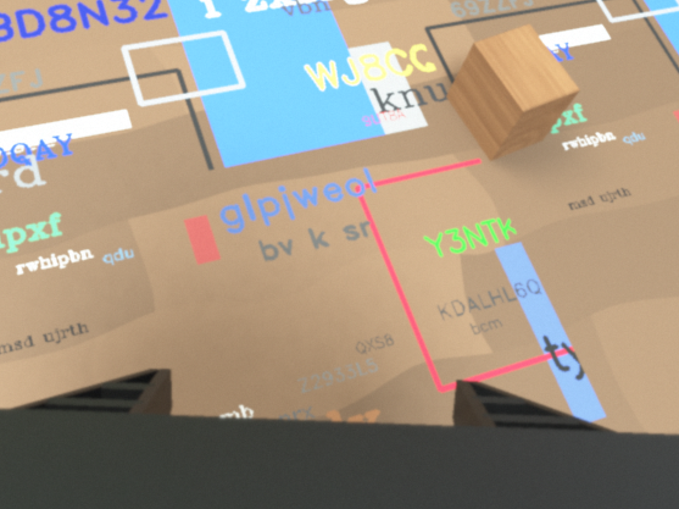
In the depth comparison of the block at column 511, row 92 and point column 452, row 18, the closer one is the block at column 511, row 92.
In the depth comparison of point column 199, row 320 and point column 393, row 132, the closer one is point column 199, row 320.
In the depth comparison of point column 424, row 361 and point column 526, row 5, the closer one is point column 424, row 361.
The camera depth at point column 536, row 117 is 31.8 cm.
